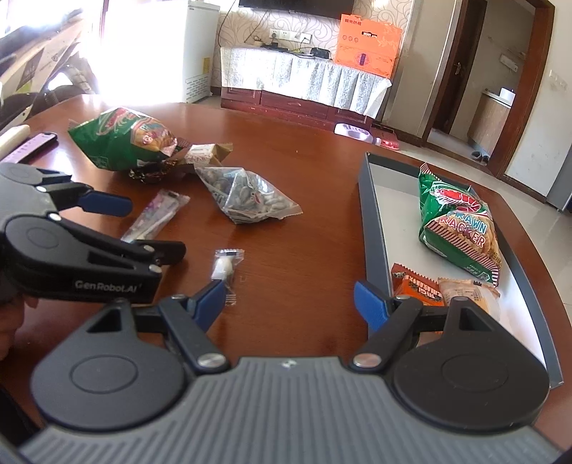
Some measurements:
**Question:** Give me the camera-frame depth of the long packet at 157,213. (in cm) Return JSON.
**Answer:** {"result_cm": 22.2}

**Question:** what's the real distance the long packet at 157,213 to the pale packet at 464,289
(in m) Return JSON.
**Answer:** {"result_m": 0.269}

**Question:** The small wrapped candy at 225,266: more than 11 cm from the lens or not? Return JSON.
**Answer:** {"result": true}

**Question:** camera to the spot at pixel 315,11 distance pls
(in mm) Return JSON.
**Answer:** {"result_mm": 1571}

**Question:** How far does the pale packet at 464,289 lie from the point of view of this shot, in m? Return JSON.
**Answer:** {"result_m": 0.168}

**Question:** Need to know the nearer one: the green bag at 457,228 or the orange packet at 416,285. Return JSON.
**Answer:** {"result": "orange packet"}

